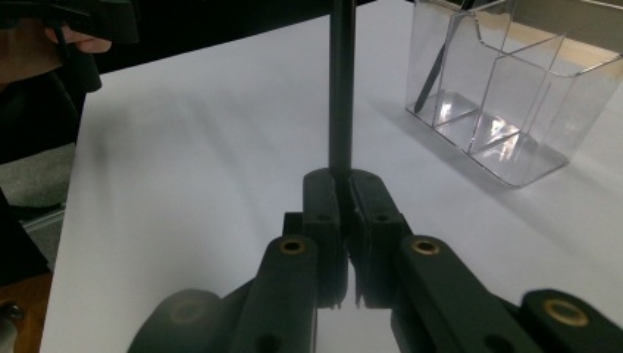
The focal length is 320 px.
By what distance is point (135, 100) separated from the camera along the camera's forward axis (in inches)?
15.05

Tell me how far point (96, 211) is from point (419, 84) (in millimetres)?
284

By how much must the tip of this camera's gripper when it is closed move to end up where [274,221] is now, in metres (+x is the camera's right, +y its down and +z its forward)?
(-0.035, 0.026, 0.113)

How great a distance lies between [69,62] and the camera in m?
0.261

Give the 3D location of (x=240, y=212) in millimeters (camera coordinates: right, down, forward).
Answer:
(-52, 27, 236)

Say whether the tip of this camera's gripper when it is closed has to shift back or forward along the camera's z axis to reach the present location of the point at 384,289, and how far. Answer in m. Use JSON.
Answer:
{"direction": "back", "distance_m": 0.036}

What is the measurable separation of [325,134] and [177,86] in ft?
0.728

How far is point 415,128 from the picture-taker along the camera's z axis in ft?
0.924

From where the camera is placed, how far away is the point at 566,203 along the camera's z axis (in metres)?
0.207

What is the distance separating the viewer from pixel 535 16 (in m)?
0.217

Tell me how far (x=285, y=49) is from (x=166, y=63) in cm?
17.2

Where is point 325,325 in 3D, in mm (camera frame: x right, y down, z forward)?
(8, 81, 171)

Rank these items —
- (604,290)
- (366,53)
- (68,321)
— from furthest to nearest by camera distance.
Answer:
(366,53)
(68,321)
(604,290)

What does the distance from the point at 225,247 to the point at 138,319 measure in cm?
6.3

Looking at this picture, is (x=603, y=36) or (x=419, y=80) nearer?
(x=603, y=36)

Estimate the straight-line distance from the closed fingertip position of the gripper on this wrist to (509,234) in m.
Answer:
0.145

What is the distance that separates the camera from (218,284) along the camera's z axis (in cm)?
19.6

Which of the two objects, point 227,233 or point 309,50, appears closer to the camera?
point 227,233

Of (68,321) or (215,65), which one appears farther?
(215,65)

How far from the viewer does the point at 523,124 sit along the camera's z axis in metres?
0.192

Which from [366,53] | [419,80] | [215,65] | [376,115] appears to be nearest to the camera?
[419,80]

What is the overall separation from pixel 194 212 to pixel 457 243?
18.4cm

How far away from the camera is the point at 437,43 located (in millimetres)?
233

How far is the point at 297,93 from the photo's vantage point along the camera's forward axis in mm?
348

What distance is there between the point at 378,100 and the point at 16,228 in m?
0.455

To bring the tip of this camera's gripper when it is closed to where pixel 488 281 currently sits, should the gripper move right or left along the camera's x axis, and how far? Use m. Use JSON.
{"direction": "right", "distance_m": 0.090}

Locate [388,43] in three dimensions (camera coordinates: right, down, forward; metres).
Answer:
(0.100, -0.171, 0.412)
